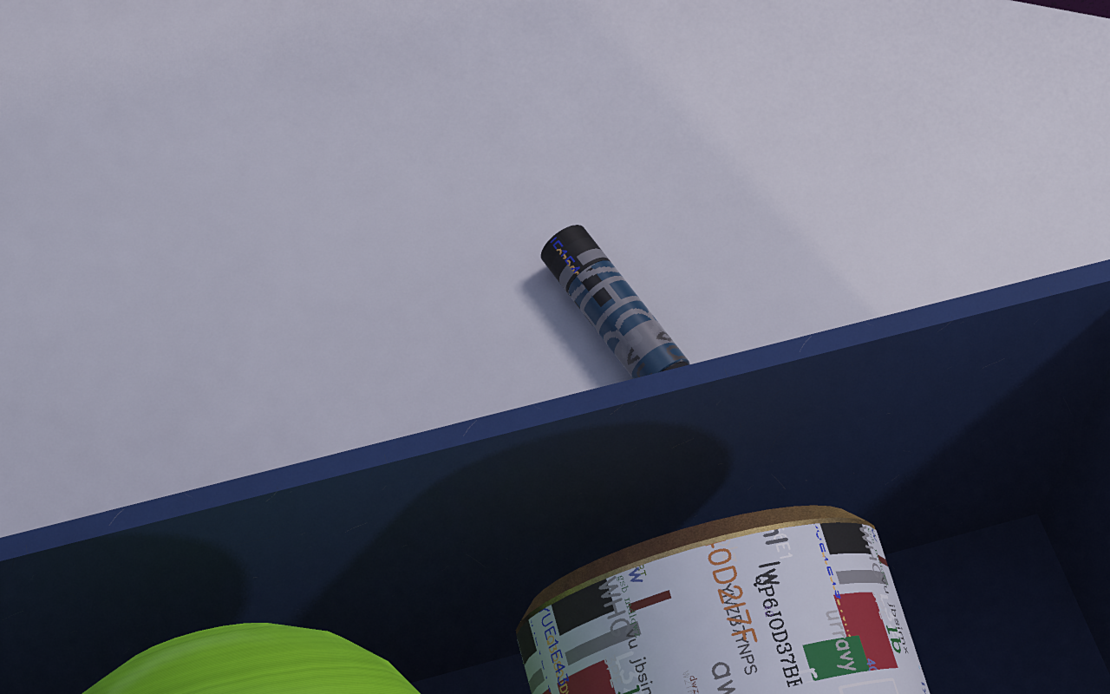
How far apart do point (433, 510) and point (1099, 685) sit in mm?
183

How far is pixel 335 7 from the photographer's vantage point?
2.060 ft

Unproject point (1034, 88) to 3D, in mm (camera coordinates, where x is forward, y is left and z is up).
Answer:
(618, -138, 74)

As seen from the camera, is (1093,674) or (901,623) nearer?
(901,623)

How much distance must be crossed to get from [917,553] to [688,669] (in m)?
0.169

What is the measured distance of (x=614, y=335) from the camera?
1.842 ft

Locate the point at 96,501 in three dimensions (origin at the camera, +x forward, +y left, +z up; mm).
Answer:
(547, 116, -39)

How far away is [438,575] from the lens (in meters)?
0.472

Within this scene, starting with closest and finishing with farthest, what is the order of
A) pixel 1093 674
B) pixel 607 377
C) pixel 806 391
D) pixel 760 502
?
pixel 806 391, pixel 760 502, pixel 1093 674, pixel 607 377

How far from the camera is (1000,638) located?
0.530 m

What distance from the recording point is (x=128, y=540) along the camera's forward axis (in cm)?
41.6

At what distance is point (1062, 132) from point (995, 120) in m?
0.019

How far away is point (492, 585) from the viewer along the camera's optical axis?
0.485 meters

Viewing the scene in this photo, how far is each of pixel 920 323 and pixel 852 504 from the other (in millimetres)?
80

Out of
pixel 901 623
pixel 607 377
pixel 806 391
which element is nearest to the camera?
pixel 901 623

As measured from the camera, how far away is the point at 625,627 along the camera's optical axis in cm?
39.2

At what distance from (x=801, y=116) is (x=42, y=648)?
274mm

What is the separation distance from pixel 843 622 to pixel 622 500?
0.085m

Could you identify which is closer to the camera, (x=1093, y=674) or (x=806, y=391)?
(x=806, y=391)

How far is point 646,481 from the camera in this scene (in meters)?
0.462

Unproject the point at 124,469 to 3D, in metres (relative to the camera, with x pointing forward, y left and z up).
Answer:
(0.552, 0.110, -0.031)

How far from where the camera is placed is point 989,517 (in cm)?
53.9
